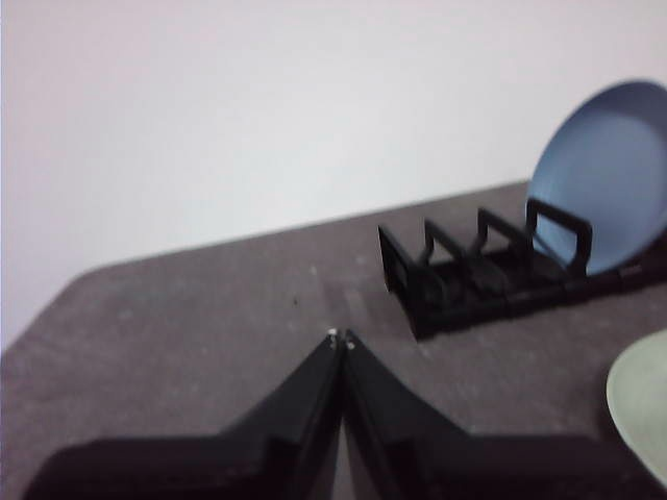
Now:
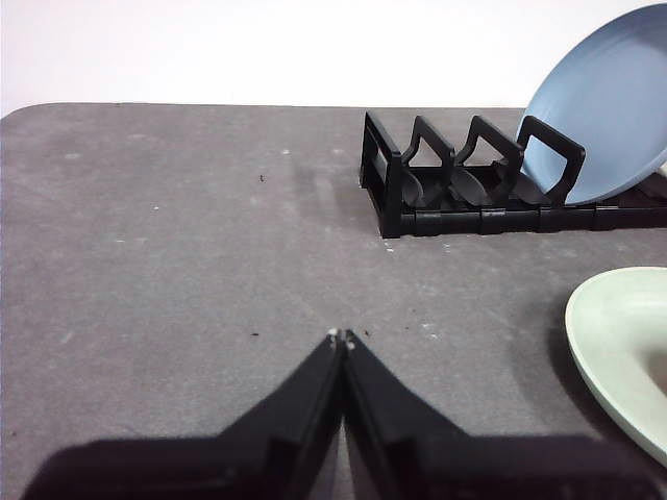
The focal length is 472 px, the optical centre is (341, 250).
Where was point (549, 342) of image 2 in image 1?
[599, 424]
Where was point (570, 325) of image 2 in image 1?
[613, 403]
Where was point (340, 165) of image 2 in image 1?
[365, 273]
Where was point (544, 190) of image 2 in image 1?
[564, 263]
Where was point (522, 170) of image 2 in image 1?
[538, 247]
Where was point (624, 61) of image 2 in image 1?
[607, 132]
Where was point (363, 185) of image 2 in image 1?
[389, 289]
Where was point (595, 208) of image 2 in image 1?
[618, 273]
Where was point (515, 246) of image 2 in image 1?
[547, 326]
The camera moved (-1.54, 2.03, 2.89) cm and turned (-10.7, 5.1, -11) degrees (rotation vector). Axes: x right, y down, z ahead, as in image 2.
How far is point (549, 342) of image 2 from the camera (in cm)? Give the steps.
Same point in image 1: (599, 424)
Lens distortion: small
Corrected for the turn = (599, 424) rotated by (10.7, -5.1, 11) degrees = (509, 362)
Shift in x = 509 - 549 = -40 px
Pixels from centre = 509 - 341 = 168 px
Depth = (focal length * move right - pixels from centre * move ahead) / shift = (472 * (-1.54) - 168 * 2.89) / (-40) = (-726.88 - 485.52) / (-40) = -1212.4 / (-40) = 30.3 cm
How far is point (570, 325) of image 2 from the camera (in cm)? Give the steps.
Same point in image 1: (613, 403)
Lens distortion: small
Corrected for the turn = (613, 403) rotated by (10.7, -5.1, 11) degrees = (526, 347)
Shift in x = 526 - 570 = -44 px
Pixels from centre = 526 - 341 = 185 px
Depth = (focal length * move right - pixels from centre * move ahead) / shift = (472 * (-1.54) - 185 * 2.89) / (-44) = (-726.88 - 534.65) / (-44) = -1261.53 / (-44) = 28.7 cm
